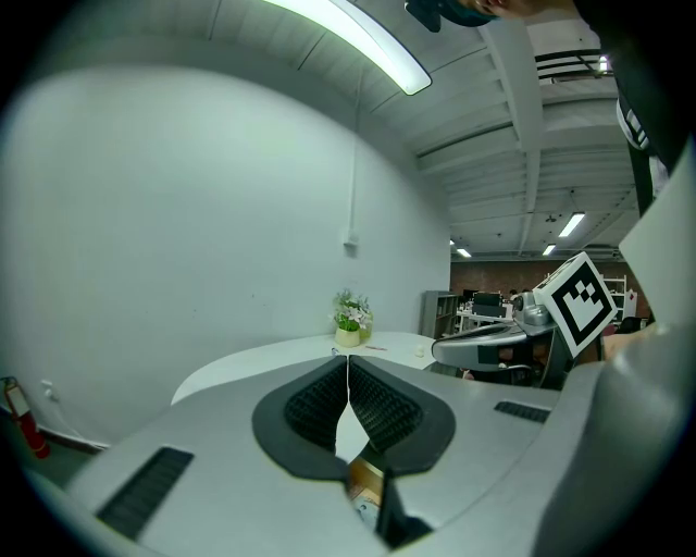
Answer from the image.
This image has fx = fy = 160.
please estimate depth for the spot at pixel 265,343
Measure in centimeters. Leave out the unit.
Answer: 72.2
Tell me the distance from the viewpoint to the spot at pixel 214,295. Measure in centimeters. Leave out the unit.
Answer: 59.1
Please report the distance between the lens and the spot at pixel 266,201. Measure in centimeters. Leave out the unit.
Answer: 71.8
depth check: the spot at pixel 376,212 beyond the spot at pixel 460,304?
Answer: No.
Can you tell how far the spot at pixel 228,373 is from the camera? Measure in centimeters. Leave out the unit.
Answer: 42.1
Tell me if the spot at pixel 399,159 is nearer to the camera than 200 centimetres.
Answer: Yes.
